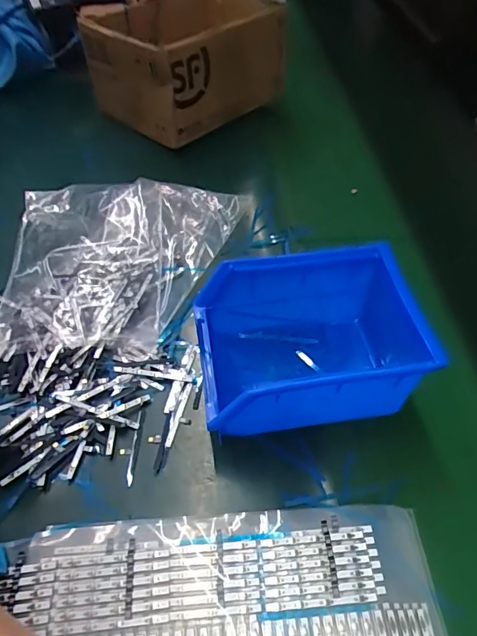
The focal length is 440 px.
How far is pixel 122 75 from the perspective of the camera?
54.1 centimetres

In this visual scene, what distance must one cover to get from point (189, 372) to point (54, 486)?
117 mm

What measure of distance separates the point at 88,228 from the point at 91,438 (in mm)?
222

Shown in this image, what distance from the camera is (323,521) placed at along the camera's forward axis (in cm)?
25.5

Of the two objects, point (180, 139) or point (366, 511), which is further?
point (180, 139)

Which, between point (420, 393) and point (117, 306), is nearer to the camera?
point (117, 306)

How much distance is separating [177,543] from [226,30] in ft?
1.661

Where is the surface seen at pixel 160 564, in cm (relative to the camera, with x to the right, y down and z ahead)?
(-4.4, 13.9, 24.1)

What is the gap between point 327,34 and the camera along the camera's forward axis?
686 mm

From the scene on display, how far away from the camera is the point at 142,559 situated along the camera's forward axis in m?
0.242

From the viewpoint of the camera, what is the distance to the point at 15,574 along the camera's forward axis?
240 millimetres

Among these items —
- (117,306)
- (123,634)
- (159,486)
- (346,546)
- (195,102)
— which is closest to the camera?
(123,634)

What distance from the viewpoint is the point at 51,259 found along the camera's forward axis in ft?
1.259

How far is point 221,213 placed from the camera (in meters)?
0.445

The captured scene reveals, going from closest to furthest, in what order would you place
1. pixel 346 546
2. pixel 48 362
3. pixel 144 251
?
pixel 346 546
pixel 48 362
pixel 144 251

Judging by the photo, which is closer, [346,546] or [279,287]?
[346,546]

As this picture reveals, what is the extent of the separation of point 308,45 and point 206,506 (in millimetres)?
607

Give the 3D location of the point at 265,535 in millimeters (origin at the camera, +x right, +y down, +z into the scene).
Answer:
(16, 128, 252)

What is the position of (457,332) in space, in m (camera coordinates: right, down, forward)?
(0.264, 0.018, 0.528)

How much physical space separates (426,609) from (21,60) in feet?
2.533

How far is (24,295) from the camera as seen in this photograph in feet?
1.218

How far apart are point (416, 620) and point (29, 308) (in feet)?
1.117

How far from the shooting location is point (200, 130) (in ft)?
1.795
